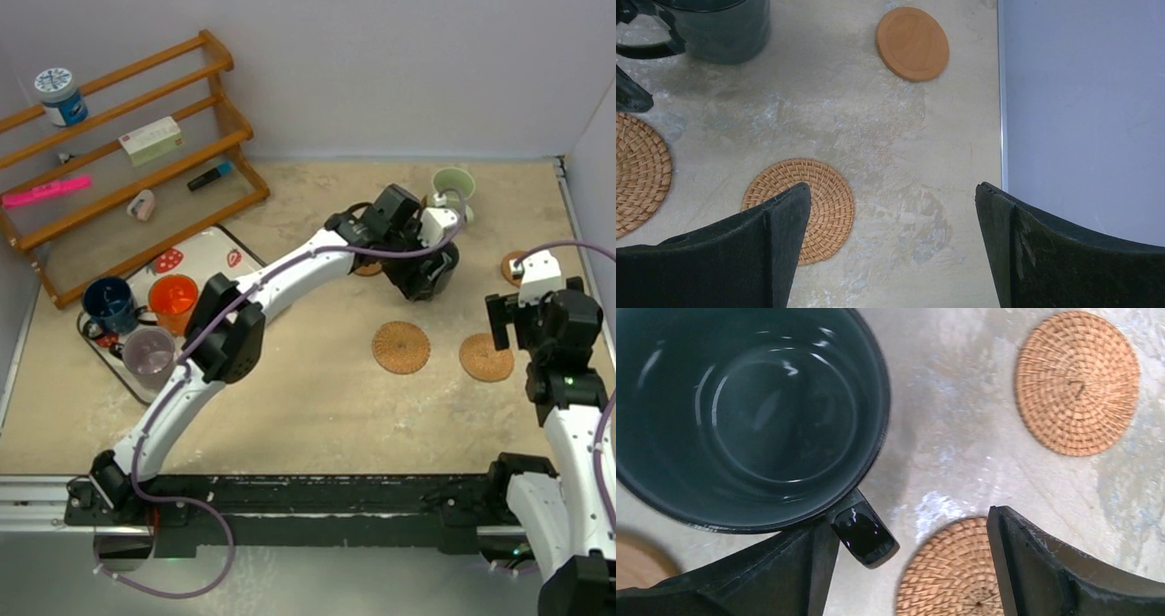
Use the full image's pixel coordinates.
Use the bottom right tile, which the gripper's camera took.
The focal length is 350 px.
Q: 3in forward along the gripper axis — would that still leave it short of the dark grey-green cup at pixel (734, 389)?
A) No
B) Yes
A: A
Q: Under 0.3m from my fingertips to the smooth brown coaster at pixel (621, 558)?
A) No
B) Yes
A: B
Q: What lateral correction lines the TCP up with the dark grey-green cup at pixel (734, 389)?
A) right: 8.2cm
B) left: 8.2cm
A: B
